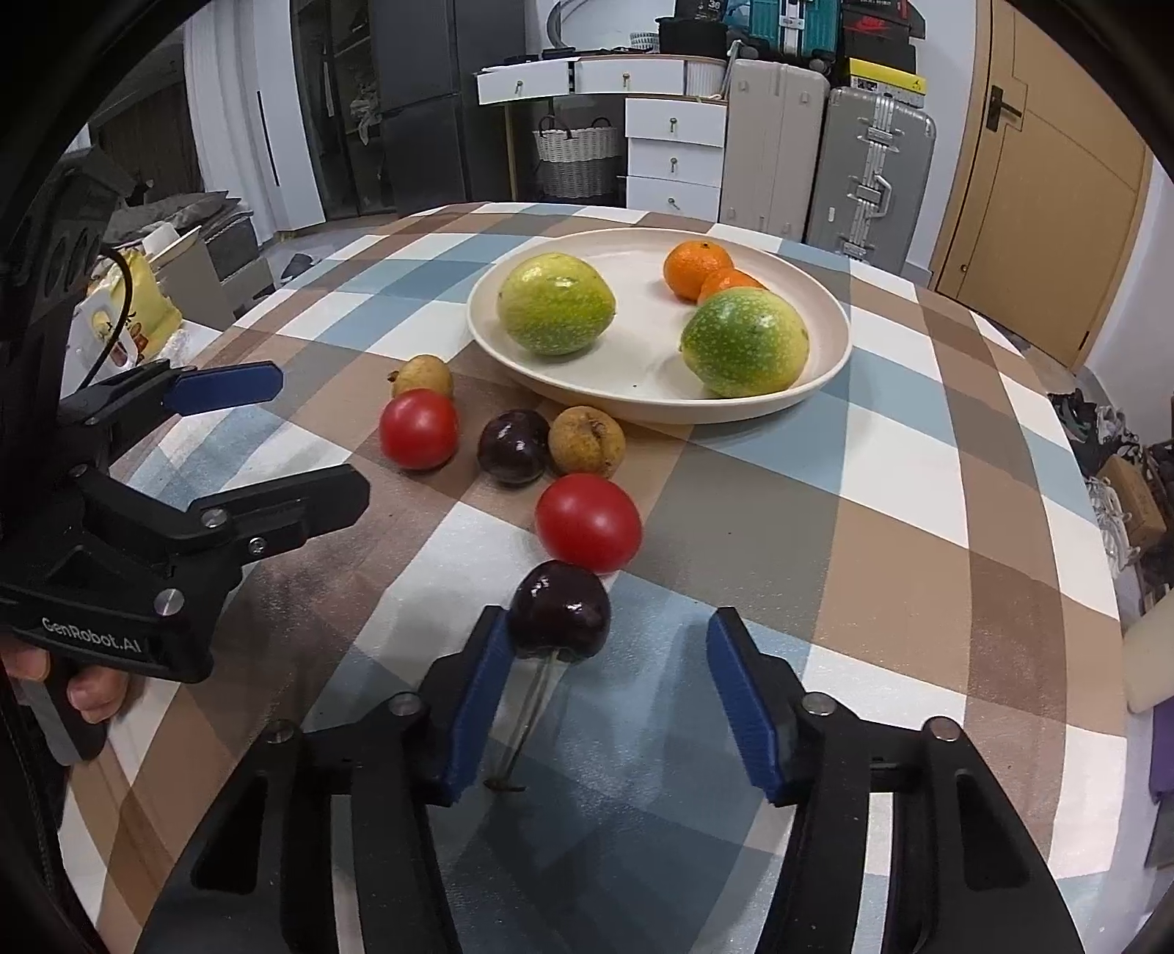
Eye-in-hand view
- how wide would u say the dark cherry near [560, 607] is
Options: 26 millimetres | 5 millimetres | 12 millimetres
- 26 millimetres
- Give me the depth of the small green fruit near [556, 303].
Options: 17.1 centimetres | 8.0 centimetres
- 17.1 centimetres
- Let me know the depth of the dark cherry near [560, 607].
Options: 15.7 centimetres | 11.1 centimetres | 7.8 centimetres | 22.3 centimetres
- 11.1 centimetres
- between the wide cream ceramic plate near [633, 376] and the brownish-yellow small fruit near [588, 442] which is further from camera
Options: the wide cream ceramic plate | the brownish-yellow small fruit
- the wide cream ceramic plate
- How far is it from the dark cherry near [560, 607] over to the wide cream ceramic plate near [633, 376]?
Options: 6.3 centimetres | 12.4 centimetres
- 12.4 centimetres
